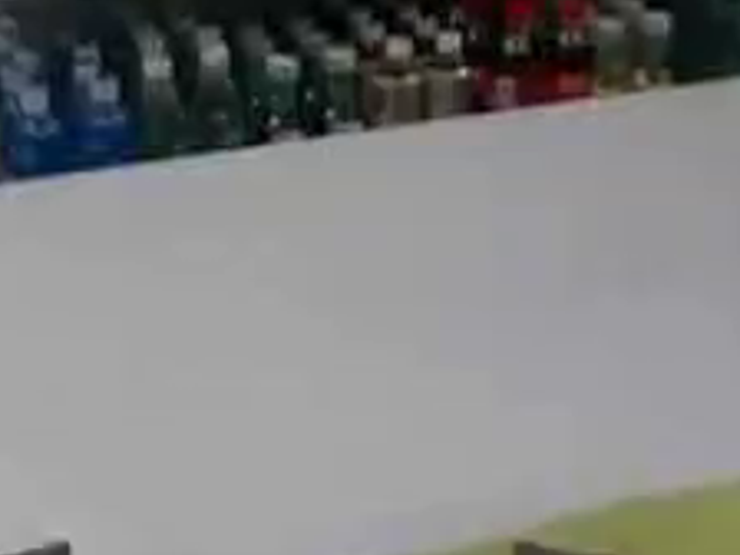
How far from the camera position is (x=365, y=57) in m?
1.355

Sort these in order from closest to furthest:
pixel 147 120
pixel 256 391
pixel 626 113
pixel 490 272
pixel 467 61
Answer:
pixel 256 391
pixel 490 272
pixel 626 113
pixel 147 120
pixel 467 61

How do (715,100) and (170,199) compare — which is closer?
(170,199)

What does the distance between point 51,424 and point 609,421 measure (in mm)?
168

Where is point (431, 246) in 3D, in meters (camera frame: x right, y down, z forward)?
(0.022, -0.012, 0.431)

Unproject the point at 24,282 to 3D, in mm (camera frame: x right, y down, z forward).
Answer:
(-130, 2, 398)

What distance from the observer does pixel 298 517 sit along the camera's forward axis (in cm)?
29.3

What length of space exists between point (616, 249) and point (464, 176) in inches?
3.23

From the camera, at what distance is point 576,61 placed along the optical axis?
1.411 m

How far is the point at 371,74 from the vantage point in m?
1.331

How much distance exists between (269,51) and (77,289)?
963 mm

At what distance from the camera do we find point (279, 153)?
502 mm

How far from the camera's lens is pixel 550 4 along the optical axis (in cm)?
139.3

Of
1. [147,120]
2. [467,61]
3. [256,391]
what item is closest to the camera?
[256,391]

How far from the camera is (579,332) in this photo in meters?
0.382

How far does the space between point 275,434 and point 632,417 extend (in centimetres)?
10.7

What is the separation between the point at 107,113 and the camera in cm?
121.7

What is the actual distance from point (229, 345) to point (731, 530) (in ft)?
0.534

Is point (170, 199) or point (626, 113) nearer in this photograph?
point (170, 199)

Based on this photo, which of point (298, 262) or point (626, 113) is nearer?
point (298, 262)

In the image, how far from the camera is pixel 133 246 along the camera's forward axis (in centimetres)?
42.4

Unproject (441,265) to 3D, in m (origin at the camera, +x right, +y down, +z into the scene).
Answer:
(0.025, -0.004, 0.418)

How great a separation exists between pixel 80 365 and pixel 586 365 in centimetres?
16.5
